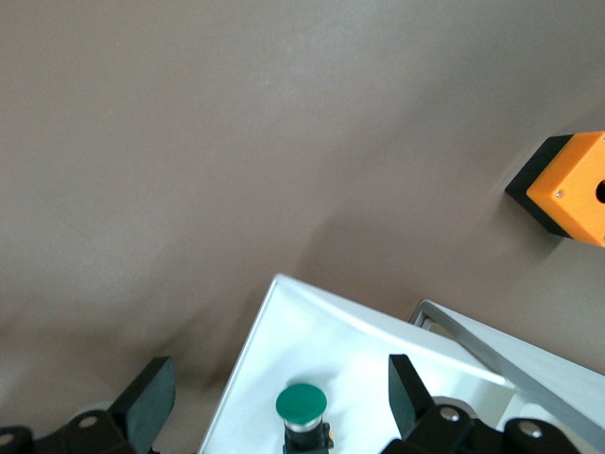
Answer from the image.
I'm trying to tell which is farther from the camera, the surface at (422, 96) or the surface at (582, 385). Answer in a sentence.
Measured from the camera, the farther of the surface at (422, 96) and the surface at (582, 385) is the surface at (422, 96).
What distance is the surface at (373, 271) from the camera at? Answer in a sentence.
In this image, the depth of the surface at (373, 271) is roughly 368 millimetres.
Which sits closer to the camera, the surface at (426, 439) or the surface at (33, 404), in this frame? Answer in a sentence.
Between the surface at (33, 404) and the surface at (426, 439), the nearer to the camera turns out to be the surface at (426, 439).
